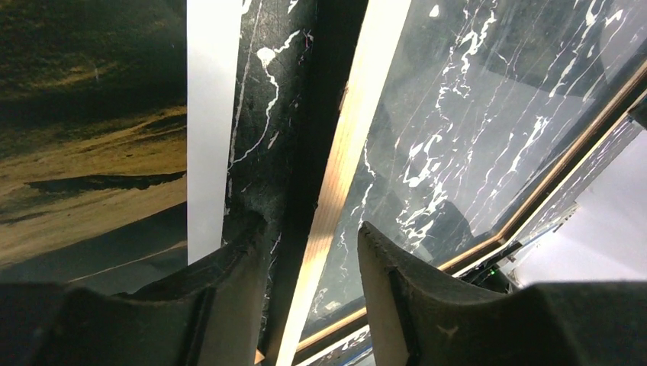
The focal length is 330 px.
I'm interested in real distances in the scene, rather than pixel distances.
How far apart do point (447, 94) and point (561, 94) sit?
0.456 feet

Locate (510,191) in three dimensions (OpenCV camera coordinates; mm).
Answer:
(194, 6, 330)

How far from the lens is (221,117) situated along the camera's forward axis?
0.10 meters

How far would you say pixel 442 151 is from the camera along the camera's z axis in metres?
0.19

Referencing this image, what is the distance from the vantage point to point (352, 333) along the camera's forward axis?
0.978 ft

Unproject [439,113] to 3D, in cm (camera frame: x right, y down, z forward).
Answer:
(6.1, -3.6, 16.5)

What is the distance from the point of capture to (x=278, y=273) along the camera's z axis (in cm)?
17.6

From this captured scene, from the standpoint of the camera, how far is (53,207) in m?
0.09

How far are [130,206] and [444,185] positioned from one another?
0.641ft

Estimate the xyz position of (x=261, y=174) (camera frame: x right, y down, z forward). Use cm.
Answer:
(-2.2, -0.4, 12.7)

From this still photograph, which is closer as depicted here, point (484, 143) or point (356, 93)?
point (356, 93)

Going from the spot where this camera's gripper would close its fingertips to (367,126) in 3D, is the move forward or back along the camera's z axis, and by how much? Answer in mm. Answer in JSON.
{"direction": "back", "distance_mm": 27}

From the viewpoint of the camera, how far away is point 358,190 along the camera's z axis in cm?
17.2

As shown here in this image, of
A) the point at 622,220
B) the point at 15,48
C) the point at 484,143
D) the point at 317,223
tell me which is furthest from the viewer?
the point at 622,220

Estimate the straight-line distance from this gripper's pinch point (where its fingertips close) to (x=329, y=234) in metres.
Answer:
0.01

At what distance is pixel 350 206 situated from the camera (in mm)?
179

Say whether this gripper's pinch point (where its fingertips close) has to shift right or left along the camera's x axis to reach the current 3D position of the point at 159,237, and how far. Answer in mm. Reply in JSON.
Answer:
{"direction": "left", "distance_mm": 52}

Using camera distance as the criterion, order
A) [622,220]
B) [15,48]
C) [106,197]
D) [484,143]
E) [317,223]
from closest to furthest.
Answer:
[15,48] < [106,197] < [317,223] < [484,143] < [622,220]

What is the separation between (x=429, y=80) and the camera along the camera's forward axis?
14.2cm

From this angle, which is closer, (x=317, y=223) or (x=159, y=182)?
(x=159, y=182)

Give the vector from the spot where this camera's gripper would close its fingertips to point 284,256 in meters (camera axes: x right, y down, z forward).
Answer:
(-0.014, 0.018, 0.016)

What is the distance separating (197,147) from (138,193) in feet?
0.07

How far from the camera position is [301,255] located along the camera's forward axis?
0.16 meters

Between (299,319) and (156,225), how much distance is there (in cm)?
12.2

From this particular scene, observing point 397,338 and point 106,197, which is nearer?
point 397,338

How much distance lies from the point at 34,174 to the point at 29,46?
0.03m
